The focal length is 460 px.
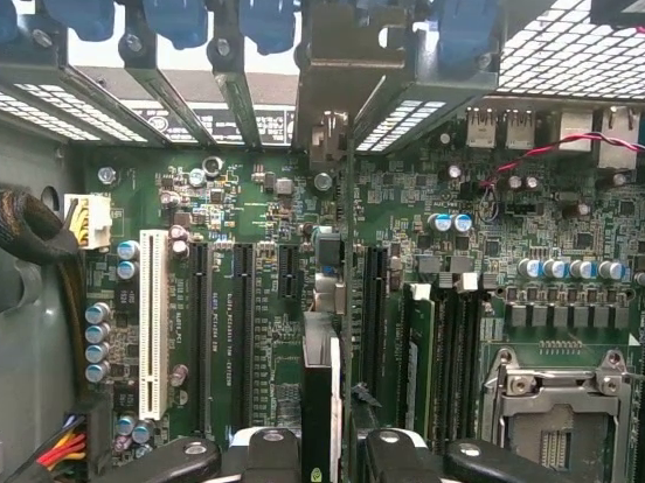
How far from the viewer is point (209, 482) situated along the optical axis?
89 mm

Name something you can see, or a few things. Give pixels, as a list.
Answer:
- gpu (320, 405)

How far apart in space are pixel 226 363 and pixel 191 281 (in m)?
0.043

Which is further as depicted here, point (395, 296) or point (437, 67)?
point (395, 296)

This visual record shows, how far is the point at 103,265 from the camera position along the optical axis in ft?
0.686

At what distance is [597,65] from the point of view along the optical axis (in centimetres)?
15.3

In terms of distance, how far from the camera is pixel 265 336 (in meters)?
0.218

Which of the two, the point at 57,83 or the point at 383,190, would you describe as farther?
the point at 383,190

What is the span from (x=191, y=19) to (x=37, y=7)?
0.122ft

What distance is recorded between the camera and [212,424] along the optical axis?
216 millimetres

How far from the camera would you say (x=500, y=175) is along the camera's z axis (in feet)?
0.721

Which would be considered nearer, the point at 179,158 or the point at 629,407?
the point at 179,158

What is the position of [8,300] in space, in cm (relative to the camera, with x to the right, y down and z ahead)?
(-11.6, 2.2, 16.3)

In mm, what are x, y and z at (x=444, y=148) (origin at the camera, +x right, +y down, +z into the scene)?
(57, -43, 220)

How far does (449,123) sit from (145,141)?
13.6cm

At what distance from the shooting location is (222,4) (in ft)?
0.328

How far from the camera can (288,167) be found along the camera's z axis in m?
0.217

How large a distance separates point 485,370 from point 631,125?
12.6 cm
